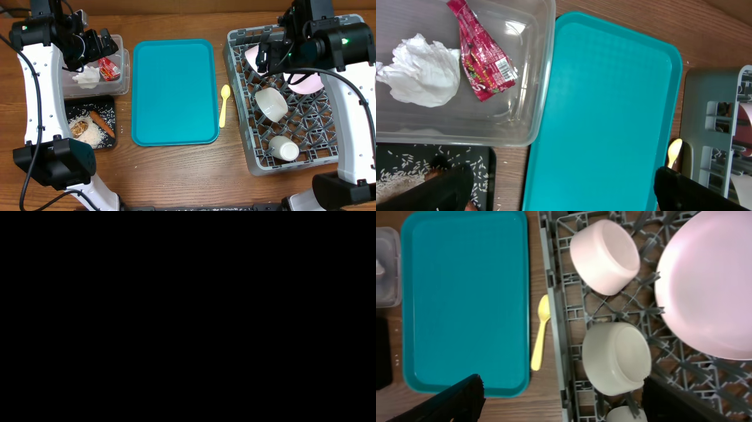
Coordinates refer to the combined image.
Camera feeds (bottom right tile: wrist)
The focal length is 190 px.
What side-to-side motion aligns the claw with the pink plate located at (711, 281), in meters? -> Right by 0.198 meters
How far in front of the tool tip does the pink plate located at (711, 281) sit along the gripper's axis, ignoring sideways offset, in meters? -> Roughly 0.179 meters
